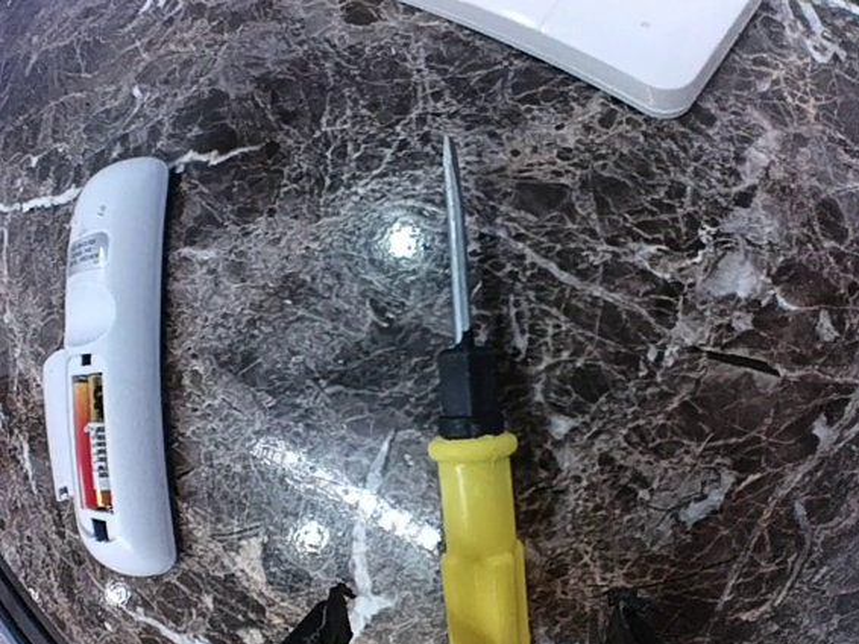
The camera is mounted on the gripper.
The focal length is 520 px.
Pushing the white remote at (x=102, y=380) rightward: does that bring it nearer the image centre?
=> yes
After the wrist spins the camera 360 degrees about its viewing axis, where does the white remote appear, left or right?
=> left
